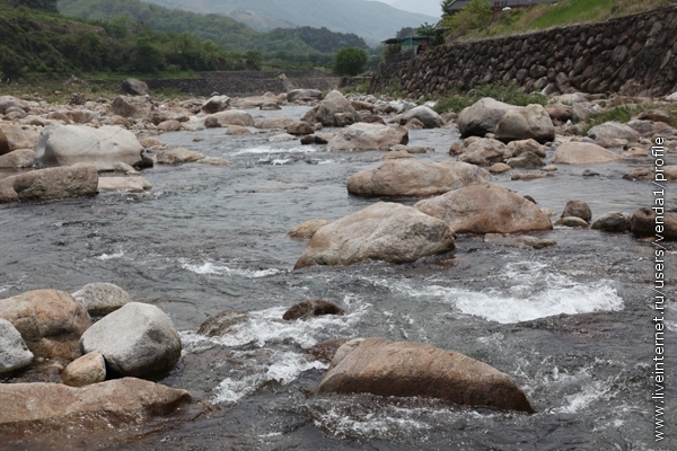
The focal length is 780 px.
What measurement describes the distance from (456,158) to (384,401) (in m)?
14.0

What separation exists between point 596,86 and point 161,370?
28505 millimetres

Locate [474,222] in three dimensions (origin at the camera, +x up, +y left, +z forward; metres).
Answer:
(0.04, -1.90, 10.90)

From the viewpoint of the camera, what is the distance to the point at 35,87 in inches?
2867

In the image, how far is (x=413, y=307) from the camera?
26.0ft

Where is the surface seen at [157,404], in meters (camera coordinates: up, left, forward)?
(-1.29, 1.31, 5.63)

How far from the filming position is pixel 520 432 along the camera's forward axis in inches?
206

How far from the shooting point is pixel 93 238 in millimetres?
11773

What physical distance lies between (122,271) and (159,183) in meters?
7.98

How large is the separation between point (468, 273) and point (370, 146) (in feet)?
44.9

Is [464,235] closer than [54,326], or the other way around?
[54,326]

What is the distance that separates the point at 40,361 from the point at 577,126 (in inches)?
777

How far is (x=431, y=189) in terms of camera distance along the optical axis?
13.9 meters

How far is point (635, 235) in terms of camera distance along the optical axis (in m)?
10.5

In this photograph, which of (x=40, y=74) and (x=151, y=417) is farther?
(x=40, y=74)

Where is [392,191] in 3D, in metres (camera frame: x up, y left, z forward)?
(0.62, -0.97, 14.08)

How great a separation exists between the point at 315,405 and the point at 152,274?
4.41 m

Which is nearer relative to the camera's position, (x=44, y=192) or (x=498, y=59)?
(x=44, y=192)

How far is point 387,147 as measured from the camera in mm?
22281

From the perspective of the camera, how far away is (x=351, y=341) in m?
6.44

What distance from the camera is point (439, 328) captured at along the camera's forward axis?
7.28 meters

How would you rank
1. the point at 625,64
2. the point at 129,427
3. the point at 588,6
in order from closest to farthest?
the point at 129,427 → the point at 625,64 → the point at 588,6

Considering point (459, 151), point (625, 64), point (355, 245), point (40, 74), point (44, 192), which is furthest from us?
point (40, 74)
